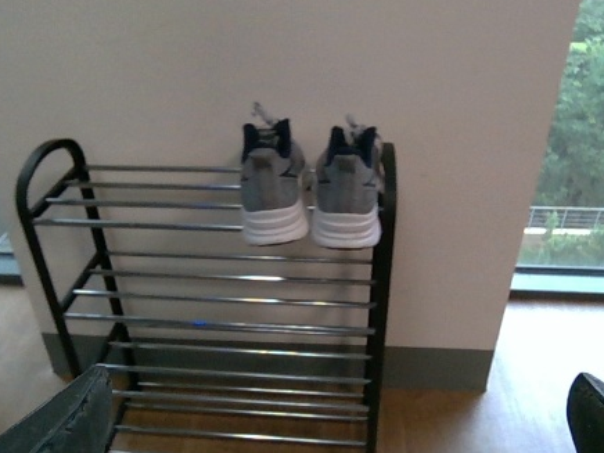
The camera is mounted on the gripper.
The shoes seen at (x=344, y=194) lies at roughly 590 mm from the camera.
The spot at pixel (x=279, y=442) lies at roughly 939 mm from the camera.
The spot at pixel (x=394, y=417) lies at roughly 1000 mm from the camera.
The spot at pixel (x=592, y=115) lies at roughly 1202 mm from the camera.
